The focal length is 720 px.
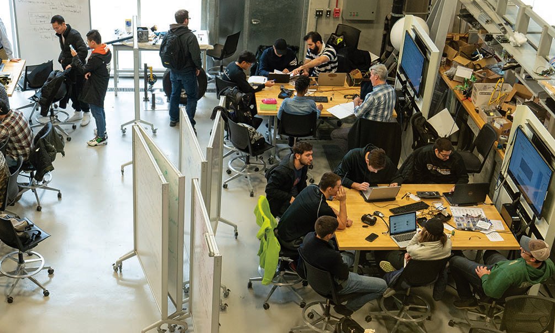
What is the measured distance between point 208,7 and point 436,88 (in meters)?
3.37

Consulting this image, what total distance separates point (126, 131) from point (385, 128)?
3.59 metres

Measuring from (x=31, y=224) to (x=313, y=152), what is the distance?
3.50 metres

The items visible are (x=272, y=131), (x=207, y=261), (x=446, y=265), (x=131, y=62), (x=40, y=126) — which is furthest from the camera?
(x=131, y=62)

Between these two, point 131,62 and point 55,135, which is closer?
point 55,135

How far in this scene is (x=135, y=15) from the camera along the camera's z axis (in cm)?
1039

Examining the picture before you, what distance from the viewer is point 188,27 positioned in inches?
363

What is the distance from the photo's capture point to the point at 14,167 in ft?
23.2

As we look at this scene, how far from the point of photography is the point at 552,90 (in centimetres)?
764

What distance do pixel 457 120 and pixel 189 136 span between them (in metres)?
4.29

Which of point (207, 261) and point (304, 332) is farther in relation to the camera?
point (304, 332)

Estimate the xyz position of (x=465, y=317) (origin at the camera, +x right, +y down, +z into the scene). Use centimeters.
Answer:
(164, 134, 672)

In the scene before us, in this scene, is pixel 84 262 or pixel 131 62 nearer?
pixel 84 262

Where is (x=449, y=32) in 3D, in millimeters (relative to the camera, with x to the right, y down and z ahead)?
(2342, -1861, 10547)

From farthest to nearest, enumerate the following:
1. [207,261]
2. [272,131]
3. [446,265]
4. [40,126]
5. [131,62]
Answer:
1. [131,62]
2. [272,131]
3. [40,126]
4. [446,265]
5. [207,261]

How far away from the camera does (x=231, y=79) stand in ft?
28.4

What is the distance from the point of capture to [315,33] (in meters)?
9.60

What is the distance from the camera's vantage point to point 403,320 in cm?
619

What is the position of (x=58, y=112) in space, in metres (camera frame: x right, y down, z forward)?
(-3.06, -0.76, 9.84)

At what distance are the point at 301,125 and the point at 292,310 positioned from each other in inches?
91.1

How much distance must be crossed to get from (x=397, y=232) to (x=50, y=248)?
11.1 ft

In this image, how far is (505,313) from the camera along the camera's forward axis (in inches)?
221

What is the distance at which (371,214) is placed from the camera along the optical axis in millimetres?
6693
